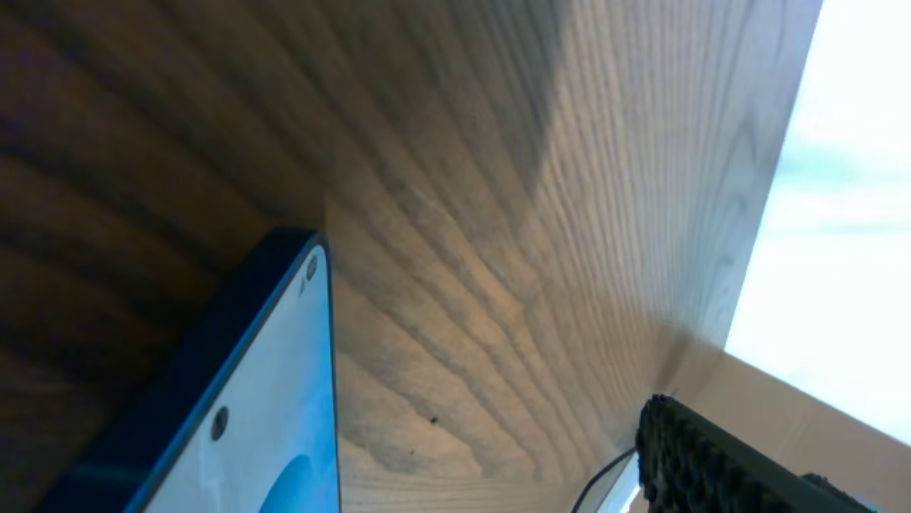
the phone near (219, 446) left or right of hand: left
